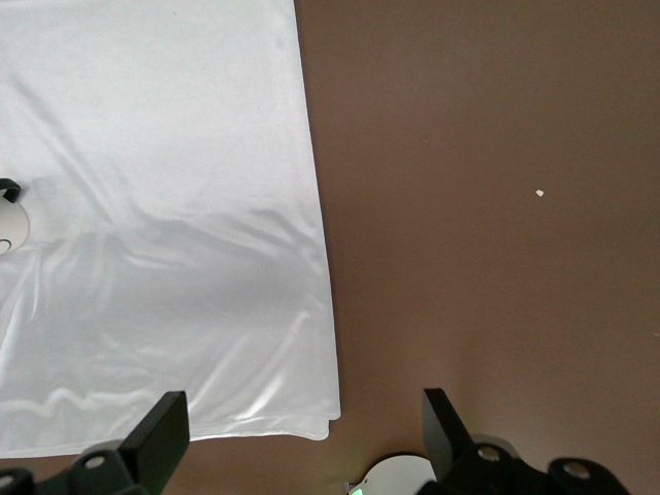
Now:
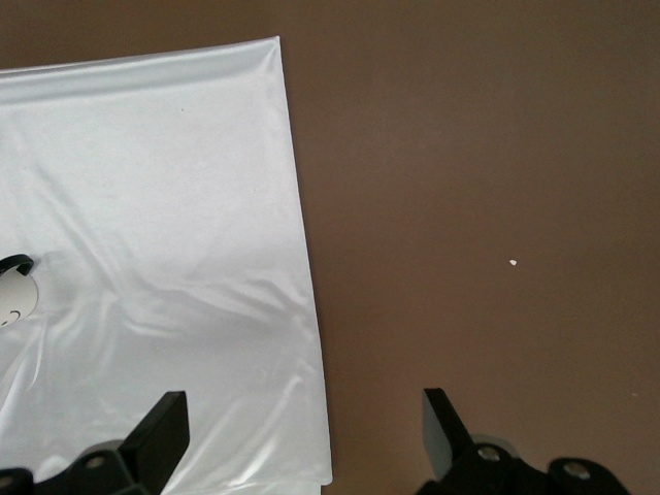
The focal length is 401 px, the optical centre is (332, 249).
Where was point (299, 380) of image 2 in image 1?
[307, 315]
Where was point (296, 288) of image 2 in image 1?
[304, 218]
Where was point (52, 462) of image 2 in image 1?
[59, 394]
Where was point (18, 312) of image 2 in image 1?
[8, 242]
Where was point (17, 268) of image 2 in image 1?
[3, 194]
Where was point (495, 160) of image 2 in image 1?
[528, 76]
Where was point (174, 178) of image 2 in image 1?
[169, 95]
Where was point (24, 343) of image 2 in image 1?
[19, 275]
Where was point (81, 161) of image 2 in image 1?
[64, 74]
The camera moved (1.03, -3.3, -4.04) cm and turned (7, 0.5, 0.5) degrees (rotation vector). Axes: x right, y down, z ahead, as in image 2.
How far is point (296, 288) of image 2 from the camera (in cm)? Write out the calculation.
Match in image 1: (304, 218)
Lens distortion: small
Corrected for the turn = (304, 218) rotated by (-7, -0.5, -0.5) degrees = (300, 267)
Disparity in y = 267 - 288 = -21 px
Pixels from centre = 267 - 249 = 18 px
Depth = (focal length · move down - pixels from centre · move ahead) / disparity = (401 · (-3.3) - 18 · (-4.04)) / (-21) = (-1323.3 - (-72.72)) / (-21) = -1250.58 / (-21) = 59.6 cm
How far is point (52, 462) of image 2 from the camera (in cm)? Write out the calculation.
Match in image 1: (59, 394)
Lens distortion: small
Corrected for the turn = (59, 394) rotated by (-7, -0.5, -0.5) degrees = (40, 456)
Disparity in x = 40 - 52 = -12 px
Pixels from centre = 40 - 332 = -292 px
Depth = (focal length · move right - pixels from centre · move ahead) / disparity = (401 · 1.03 - (-292) · (-4.04)) / (-12) = (413.03 - 1179.68) / (-12) = -766.65 / (-12) = 63.9 cm
